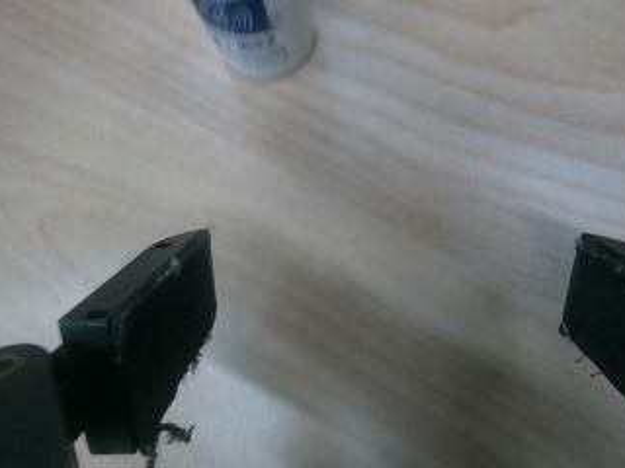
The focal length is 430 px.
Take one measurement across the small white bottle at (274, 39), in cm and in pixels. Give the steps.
Physical size ≈ 3.0 cm
Edge pixels: (213, 39), (315, 39)
Apparent size = 315 - 213 = 102 px
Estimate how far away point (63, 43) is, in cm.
13.8
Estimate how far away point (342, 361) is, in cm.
11.7
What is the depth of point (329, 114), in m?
0.130
